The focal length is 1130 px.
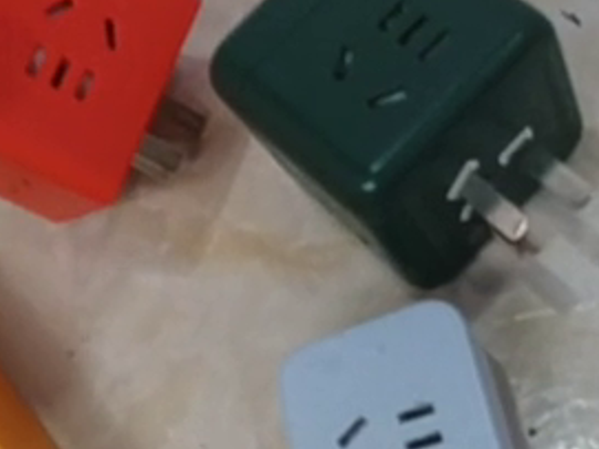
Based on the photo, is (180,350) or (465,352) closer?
(465,352)

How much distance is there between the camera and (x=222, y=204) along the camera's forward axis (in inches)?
11.71

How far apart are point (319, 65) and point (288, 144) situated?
1.8 centimetres

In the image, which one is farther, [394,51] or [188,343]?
[188,343]

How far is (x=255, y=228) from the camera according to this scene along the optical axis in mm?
291

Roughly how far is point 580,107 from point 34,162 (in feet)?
0.431

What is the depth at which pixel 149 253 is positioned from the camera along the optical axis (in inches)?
11.81

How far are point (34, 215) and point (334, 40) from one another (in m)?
0.125

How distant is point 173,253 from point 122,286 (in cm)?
1.7

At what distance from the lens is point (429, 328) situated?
233 millimetres

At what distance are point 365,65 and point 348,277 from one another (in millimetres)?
66

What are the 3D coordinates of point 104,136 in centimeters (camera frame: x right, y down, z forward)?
(-4.6, -2.1, 26.5)

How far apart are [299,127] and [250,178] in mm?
70

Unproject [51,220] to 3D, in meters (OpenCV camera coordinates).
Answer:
(-0.065, -0.001, 0.294)

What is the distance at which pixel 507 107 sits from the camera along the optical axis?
0.227m

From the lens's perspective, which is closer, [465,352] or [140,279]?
[465,352]

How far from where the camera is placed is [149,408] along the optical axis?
28.2 centimetres

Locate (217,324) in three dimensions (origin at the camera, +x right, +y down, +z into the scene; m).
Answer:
(-0.021, 0.025, 0.284)

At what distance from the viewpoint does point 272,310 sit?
0.280 m

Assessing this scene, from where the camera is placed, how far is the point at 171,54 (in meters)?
0.274

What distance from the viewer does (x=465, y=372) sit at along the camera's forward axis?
226 mm
